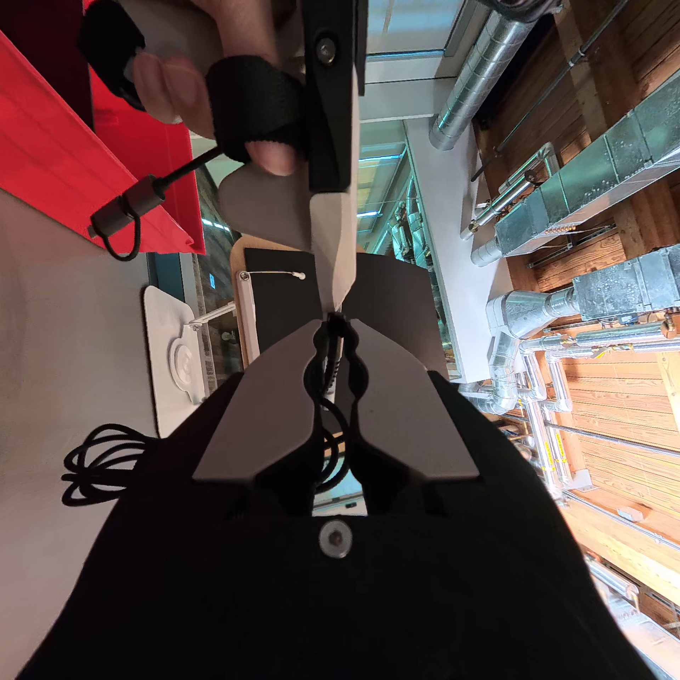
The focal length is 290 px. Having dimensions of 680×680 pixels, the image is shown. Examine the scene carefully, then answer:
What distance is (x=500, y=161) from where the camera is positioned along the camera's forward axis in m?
3.19

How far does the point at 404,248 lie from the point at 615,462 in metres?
3.50

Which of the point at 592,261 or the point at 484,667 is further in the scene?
the point at 592,261

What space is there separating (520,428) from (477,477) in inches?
173.01

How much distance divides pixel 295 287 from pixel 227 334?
9.806 feet

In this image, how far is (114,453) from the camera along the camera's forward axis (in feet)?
0.86

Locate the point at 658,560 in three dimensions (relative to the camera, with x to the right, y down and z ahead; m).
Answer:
(2.089, 1.444, 1.871)

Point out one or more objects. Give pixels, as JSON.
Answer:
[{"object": "coil", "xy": [103, 463]}]

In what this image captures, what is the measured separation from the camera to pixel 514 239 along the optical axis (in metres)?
2.37

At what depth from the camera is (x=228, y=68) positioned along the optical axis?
8.9cm

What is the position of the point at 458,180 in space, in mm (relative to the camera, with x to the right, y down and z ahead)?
(1289, -1740, 3105)

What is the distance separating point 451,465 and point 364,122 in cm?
403.2

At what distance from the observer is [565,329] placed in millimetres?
2819

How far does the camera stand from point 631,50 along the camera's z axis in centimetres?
196.1

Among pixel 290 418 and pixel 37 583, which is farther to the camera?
pixel 37 583

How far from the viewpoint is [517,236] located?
2.33 meters

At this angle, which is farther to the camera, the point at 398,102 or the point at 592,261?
the point at 398,102

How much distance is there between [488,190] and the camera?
3.14m
